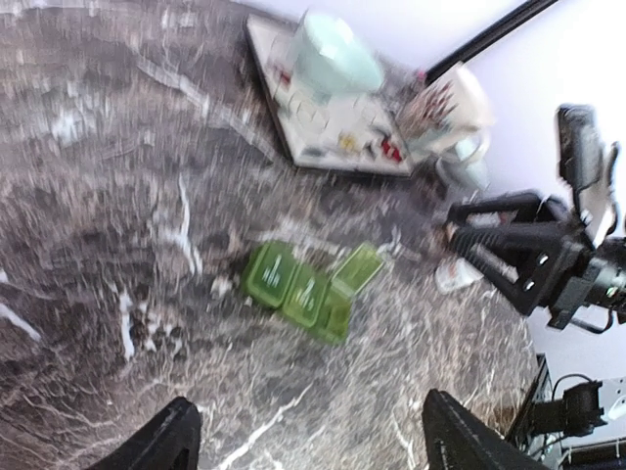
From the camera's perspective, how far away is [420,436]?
0.919 feet

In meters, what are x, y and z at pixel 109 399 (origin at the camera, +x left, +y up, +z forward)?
(0.108, -0.090, 0.149)

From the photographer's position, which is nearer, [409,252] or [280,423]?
[280,423]

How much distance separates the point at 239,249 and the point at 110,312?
4.05 inches

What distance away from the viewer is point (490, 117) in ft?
1.28

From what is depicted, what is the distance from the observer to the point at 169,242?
0.21 metres

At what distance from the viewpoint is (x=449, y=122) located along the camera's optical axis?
37.8 centimetres

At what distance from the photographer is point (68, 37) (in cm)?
20.1

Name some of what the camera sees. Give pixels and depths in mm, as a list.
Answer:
- pill box (308, 290): 234 mm

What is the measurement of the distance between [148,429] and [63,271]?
13.7 cm

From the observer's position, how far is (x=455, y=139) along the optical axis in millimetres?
396

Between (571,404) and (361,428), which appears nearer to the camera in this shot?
(361,428)

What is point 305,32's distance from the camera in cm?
28.7

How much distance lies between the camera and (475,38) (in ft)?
2.06

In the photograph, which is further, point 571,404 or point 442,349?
point 571,404

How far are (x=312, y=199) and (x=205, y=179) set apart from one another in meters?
0.10

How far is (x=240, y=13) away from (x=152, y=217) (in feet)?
1.02

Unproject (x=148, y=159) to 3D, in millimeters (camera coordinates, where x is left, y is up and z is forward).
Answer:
(112, 55, 219)
